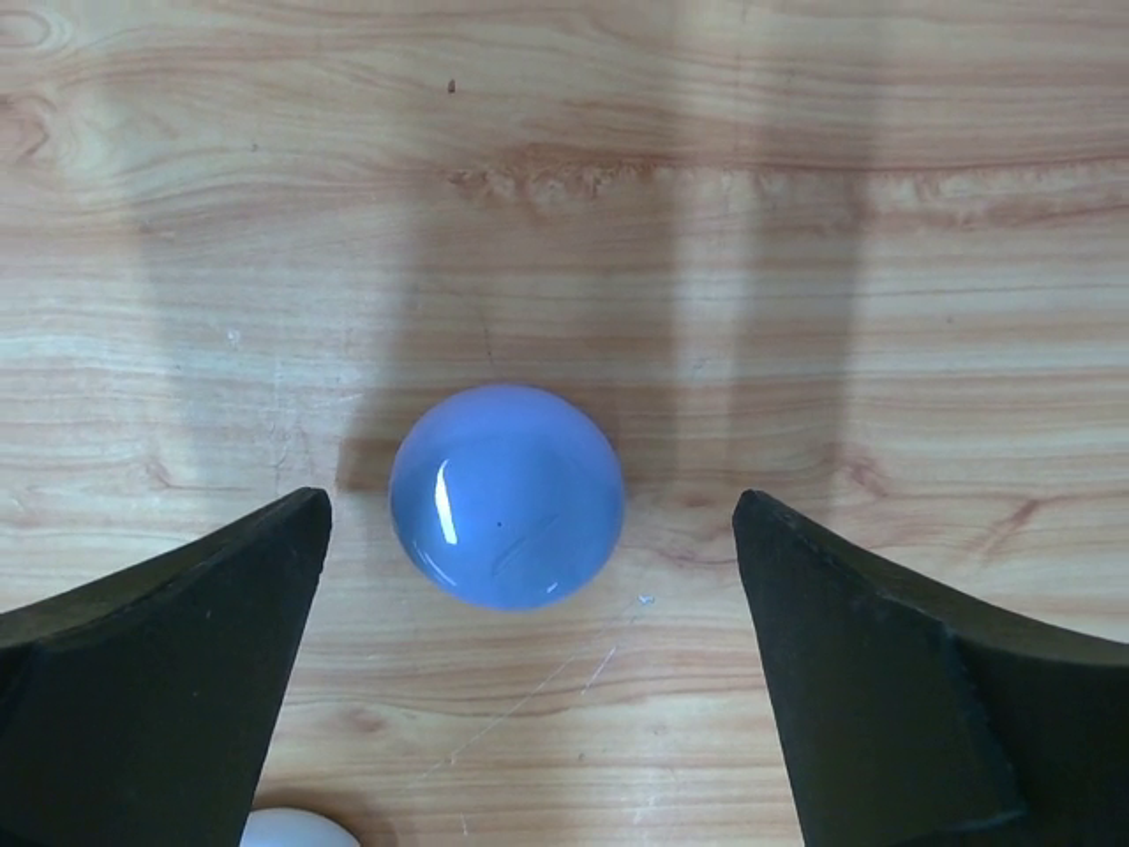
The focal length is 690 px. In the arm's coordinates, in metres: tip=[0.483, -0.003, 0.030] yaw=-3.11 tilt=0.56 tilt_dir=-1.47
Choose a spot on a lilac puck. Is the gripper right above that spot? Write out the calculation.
Lilac puck: pixel (507, 477)
Spot straight below the gripper: (529, 509)
Error right in the picture ≈ -0.004 m
Error up in the picture ≈ 0.012 m
Picture right, in the arm's axes = (cos(yaw), sin(yaw)) = (cos(-3.11), sin(-3.11)) = (-1.000, -0.032)
Picture up, in the arm's axes = (-sin(yaw), cos(yaw)) = (0.032, -1.000)
Move = error right × picture right + error up × picture up = -0.004 × (-1.000, -0.032) + 0.012 × (0.032, -1.000) = (0.004, -0.012) m
Goal = tip + move = (0.483, -0.003) + (0.004, -0.012) = (0.487, -0.015) m
Distance to move = √(0.004² + (-0.012)²) = 0.013 m
Lined up (within 0.02 m)? 0.013 < 0.02, so yes
